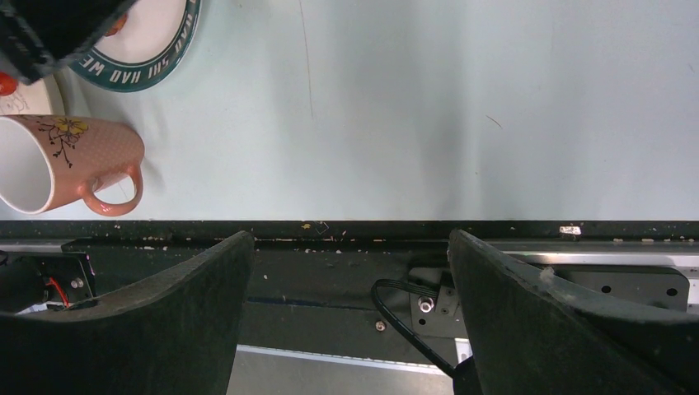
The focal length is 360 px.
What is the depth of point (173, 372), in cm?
8.3
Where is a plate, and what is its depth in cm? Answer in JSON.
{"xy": [134, 57], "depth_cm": 33.5}
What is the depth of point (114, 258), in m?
0.431
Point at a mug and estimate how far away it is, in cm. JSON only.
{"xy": [68, 155], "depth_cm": 28.8}
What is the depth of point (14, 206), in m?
0.299
